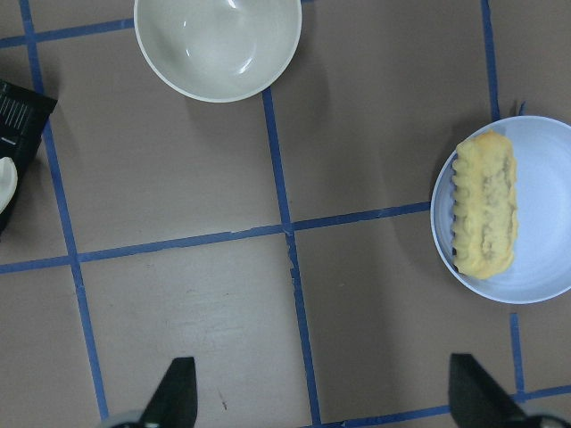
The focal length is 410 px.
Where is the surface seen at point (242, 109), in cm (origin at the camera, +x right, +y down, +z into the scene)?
(-5.1, -11.2, 44.5)

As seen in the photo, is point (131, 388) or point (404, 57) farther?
point (131, 388)

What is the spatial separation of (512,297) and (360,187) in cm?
20.4

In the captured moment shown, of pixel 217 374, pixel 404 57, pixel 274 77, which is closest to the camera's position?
pixel 274 77

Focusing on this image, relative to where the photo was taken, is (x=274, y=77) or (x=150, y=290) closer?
(x=274, y=77)

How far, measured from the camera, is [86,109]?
442 millimetres

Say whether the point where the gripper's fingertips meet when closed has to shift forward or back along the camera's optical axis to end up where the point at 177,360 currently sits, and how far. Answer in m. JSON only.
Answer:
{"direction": "back", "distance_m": 0.019}

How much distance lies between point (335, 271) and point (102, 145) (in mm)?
290

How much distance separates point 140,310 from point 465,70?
1.458 ft

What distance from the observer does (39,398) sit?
18.65 inches

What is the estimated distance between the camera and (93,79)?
1.440 feet

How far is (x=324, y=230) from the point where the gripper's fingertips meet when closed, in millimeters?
303

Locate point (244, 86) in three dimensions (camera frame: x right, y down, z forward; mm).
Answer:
(-47, -132, 428)

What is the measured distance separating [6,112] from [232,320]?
32.4cm

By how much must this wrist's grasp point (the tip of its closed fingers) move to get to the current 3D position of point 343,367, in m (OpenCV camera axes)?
(0.050, 0.120, 0.315)

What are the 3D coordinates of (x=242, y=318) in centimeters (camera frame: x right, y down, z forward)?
(-5.4, 12.0, 46.8)

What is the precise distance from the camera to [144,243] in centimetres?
45.7

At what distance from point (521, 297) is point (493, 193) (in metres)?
0.133

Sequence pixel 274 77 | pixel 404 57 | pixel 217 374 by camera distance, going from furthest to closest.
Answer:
pixel 217 374 → pixel 404 57 → pixel 274 77

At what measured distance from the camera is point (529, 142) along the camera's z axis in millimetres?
446

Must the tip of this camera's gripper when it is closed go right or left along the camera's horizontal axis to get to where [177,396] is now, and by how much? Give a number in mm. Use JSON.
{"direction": "left", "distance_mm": 45}

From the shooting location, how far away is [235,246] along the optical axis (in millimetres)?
459

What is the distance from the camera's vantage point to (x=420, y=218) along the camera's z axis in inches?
18.13

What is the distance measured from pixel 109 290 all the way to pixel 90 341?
2.52 inches

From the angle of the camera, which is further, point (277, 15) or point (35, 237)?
point (35, 237)

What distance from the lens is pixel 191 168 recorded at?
450mm

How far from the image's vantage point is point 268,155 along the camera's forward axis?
1.476ft
